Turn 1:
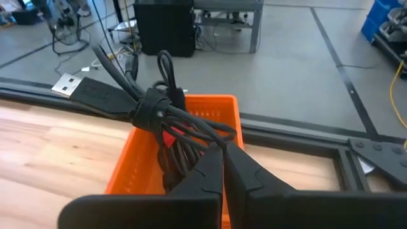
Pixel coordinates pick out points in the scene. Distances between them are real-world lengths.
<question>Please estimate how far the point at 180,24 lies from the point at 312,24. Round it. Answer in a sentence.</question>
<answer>Going straight from the point at 180,24 to the point at 312,24 covers 2.3 metres.</answer>
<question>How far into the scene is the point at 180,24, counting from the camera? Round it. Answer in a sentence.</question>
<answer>Measured from the camera, the point at 180,24 is 2.2 metres away.</answer>
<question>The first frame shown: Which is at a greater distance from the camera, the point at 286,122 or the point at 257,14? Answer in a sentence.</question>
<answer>Between the point at 257,14 and the point at 286,122, the one that lies farther from the camera is the point at 257,14.</answer>
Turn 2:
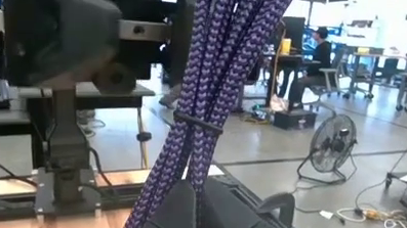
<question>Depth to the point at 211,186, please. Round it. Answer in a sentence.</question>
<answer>In camera coordinates, the point at 211,186 has a depth of 0.1 metres.</answer>
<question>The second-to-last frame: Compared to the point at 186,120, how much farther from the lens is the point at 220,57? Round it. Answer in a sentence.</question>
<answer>Measured from the camera, the point at 220,57 sits behind the point at 186,120 by 2.3 metres.</answer>
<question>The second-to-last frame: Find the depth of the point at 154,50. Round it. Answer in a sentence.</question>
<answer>The z-distance from the camera to the point at 154,50 is 2.4 metres.</answer>
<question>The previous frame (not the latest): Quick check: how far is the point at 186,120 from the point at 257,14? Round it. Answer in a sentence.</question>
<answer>The distance of the point at 186,120 from the point at 257,14 is about 2.5 metres.</answer>
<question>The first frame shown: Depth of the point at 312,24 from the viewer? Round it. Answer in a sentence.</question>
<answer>The range from the camera to the point at 312,24 is 3.2 metres.</answer>
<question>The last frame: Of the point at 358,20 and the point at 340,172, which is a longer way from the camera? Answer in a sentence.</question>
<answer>Of the pair the point at 358,20 and the point at 340,172, the one farther out is the point at 358,20.</answer>
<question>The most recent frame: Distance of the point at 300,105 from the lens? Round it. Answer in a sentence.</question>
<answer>From the lens, the point at 300,105 is about 4.9 metres away.</answer>
